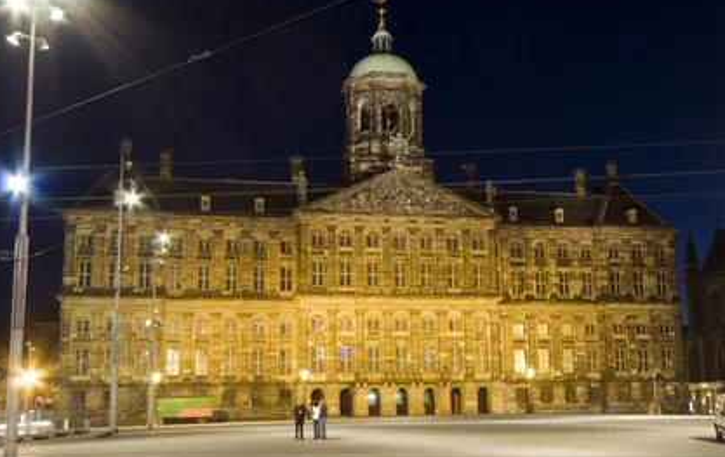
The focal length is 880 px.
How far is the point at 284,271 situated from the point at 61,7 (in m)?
49.8

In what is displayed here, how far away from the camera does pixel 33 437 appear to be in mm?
40825

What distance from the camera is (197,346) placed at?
7001 cm

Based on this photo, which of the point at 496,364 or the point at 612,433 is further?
the point at 496,364

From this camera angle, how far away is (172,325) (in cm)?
7005

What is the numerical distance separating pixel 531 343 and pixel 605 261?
33.0 ft

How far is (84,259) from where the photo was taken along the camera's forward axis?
69.9 meters

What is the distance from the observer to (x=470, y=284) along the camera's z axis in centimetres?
7235

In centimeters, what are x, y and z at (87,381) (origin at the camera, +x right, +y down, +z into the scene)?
(-2096, 1170, 6788)

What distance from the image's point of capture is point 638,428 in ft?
133

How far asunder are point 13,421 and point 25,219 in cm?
542

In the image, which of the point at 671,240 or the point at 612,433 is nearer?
the point at 612,433

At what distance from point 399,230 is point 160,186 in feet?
66.6

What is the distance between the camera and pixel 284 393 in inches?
2759

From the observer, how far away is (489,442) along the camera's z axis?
105ft

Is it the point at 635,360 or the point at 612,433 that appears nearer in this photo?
the point at 612,433

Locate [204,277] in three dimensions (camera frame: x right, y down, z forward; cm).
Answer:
(-1274, 394, 7159)

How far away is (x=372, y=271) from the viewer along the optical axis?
71562mm

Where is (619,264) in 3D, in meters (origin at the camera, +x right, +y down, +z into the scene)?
(22.81, 3.24, 77.65)

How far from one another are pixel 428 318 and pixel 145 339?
73.6 ft

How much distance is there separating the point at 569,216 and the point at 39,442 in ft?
175
